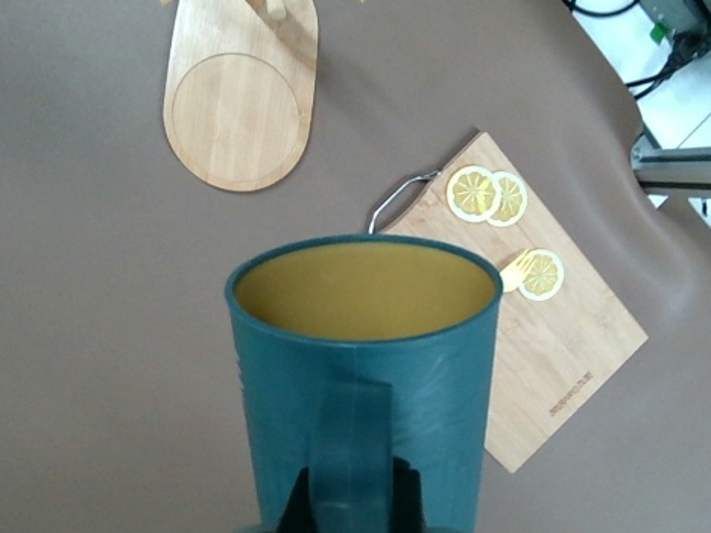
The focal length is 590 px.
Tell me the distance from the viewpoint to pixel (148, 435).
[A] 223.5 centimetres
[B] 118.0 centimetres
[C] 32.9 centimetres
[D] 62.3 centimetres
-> D
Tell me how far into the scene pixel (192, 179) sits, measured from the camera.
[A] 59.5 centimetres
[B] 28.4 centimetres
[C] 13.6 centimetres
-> A
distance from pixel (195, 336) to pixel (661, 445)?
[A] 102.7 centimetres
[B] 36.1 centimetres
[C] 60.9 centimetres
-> C
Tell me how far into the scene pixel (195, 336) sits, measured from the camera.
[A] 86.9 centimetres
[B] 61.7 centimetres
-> B
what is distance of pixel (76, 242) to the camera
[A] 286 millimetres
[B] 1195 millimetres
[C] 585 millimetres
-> C
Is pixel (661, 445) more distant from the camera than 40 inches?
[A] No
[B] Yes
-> A
